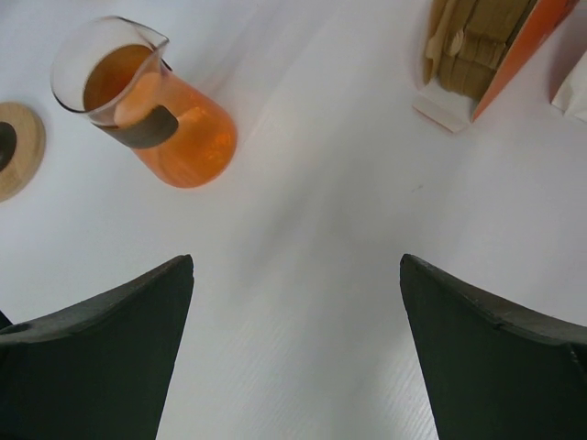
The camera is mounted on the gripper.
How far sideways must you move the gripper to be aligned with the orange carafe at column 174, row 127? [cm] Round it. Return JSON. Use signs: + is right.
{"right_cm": -9}
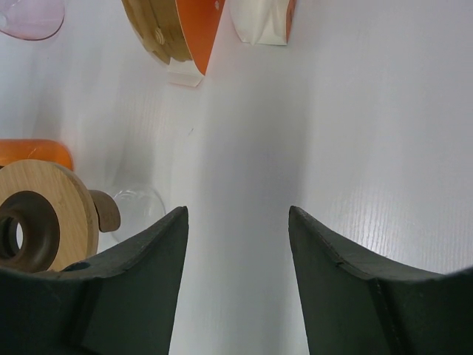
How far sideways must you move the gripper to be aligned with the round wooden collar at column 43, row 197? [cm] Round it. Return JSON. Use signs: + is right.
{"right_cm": -15}
